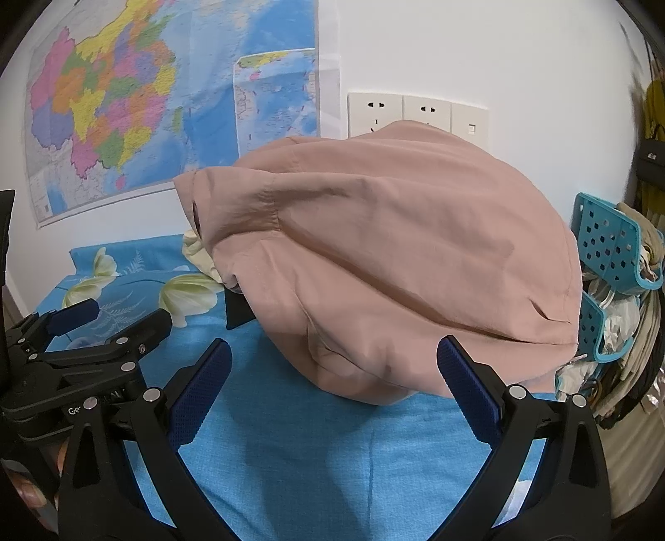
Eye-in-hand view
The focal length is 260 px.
Q: If you measured straight from the blue floral bedsheet near (x=312, y=458) to the large dusty-pink garment near (x=395, y=257) with a ruler, what would you get? Use inches. Number only.
A: 7.0
Q: what depth is the wall map near (x=146, y=107) at
Use inches. Number only.
A: 11.5
Q: What distance is the large dusty-pink garment near (x=395, y=257) from the camera at? Use inches. Number only.
A: 7.7
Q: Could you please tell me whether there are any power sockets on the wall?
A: Yes, there are.
Q: Pixel (x=338, y=464) is how far from the wall map near (x=146, y=107)? Use inches. Number only.
A: 22.7
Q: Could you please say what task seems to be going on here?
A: Handling or folding a piece of clothing
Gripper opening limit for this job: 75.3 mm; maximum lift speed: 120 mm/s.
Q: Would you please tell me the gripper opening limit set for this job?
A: 75.3 mm
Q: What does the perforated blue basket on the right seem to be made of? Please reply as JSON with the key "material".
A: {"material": "plastic"}
